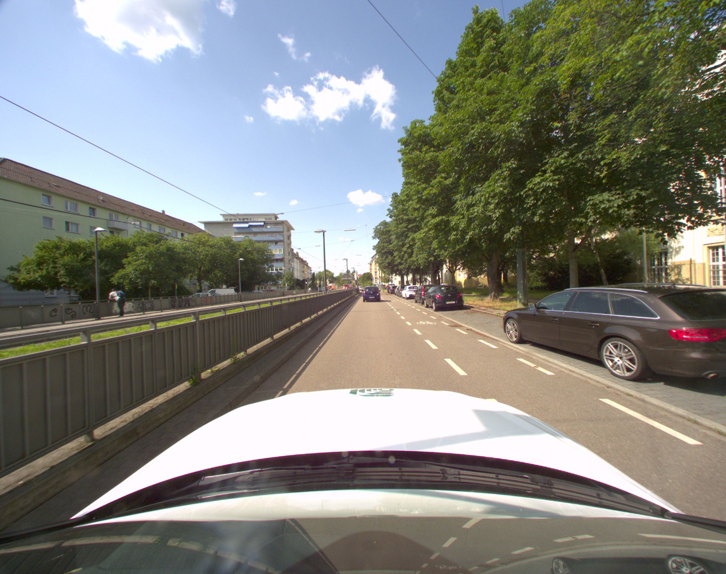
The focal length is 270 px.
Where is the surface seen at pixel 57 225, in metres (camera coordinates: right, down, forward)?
(-39.47, -7.50, 34.49)

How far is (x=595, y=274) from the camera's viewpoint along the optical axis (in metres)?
24.3

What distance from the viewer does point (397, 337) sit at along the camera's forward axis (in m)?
8.09

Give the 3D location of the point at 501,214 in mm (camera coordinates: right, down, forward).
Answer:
(5056, -2649, 10327)

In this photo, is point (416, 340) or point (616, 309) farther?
point (416, 340)

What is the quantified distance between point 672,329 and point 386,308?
14.6 meters

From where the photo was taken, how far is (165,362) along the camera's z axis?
3154 mm

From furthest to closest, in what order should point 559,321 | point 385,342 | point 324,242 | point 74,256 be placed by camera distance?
1. point 74,256
2. point 324,242
3. point 385,342
4. point 559,321

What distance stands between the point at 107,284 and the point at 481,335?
116 ft

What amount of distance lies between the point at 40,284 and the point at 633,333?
43113 millimetres

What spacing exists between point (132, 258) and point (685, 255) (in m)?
48.8

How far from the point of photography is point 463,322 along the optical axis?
11.0 m

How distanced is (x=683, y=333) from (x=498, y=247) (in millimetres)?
14160

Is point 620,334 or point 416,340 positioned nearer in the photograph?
point 620,334

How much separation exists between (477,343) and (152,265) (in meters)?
31.1

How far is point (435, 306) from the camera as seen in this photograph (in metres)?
15.5

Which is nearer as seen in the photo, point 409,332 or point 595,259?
point 409,332

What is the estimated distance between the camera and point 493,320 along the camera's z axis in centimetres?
1092

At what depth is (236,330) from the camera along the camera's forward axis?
480cm

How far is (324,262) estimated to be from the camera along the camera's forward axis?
623 inches

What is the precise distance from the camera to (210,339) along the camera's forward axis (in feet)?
13.2

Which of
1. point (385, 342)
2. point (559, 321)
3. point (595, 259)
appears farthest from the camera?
point (595, 259)

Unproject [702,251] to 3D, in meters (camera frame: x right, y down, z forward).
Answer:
(25.15, -2.50, 20.46)
